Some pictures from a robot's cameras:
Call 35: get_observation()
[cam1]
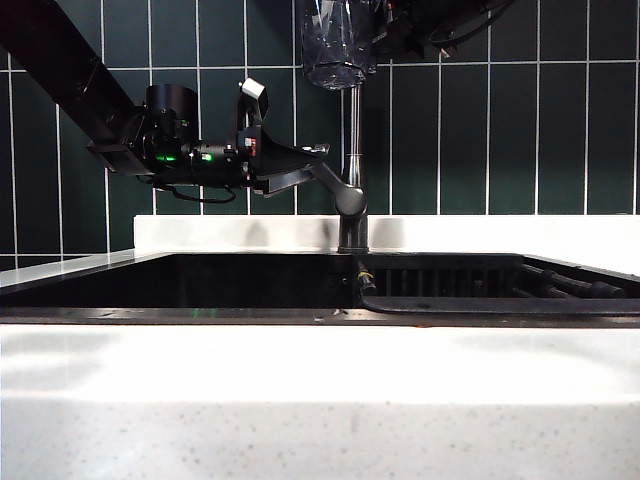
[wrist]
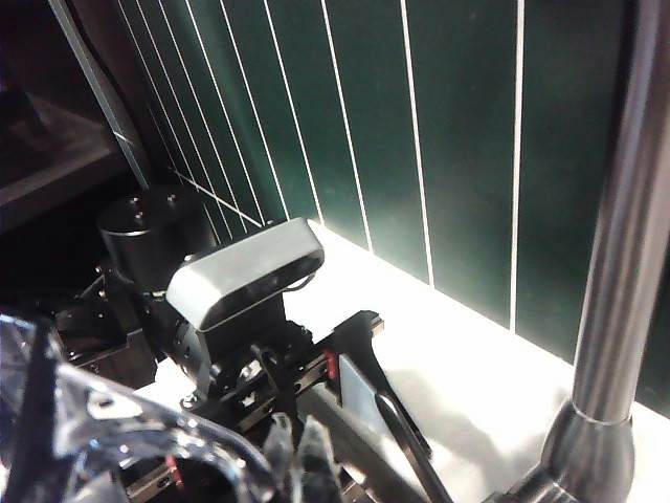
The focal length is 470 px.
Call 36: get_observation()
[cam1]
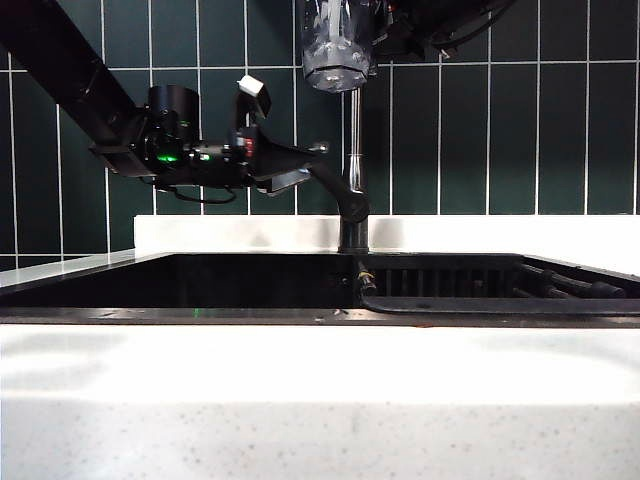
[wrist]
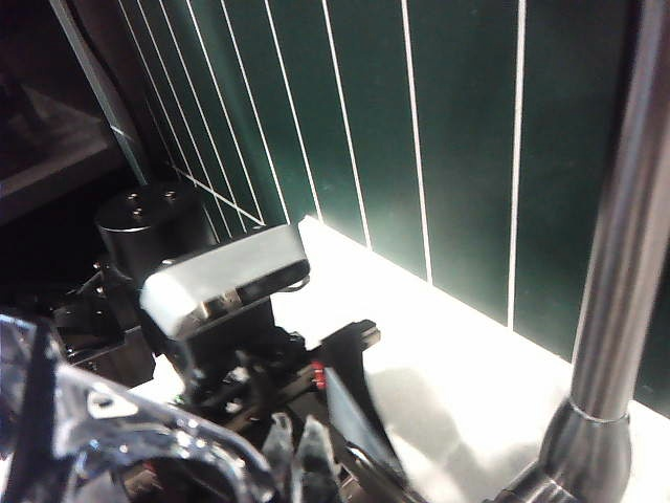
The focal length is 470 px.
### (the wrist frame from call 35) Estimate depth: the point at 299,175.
~503 millimeters

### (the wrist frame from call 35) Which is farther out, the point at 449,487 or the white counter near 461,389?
The white counter near 461,389

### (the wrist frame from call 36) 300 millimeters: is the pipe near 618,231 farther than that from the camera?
No

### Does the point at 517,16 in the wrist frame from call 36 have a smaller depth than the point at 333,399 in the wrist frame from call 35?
Yes

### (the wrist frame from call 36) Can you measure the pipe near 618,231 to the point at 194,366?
~200 millimeters

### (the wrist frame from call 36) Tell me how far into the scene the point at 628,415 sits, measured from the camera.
~204 millimeters

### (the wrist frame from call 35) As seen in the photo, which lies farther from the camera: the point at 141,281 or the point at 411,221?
The point at 411,221

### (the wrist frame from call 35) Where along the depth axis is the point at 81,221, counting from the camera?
~961 millimeters

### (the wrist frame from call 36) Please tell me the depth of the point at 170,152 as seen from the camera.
~864 millimeters

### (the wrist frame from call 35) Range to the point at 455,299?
~390 millimeters

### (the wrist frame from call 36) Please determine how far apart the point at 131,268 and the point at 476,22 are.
~234 millimeters

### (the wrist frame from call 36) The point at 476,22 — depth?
~250 millimeters

